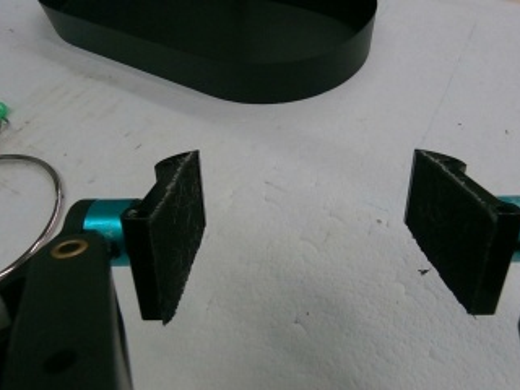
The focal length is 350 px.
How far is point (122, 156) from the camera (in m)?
0.207
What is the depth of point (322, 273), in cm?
15.7
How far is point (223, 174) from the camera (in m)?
0.195
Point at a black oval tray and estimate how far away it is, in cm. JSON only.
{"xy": [251, 51], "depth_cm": 26.8}
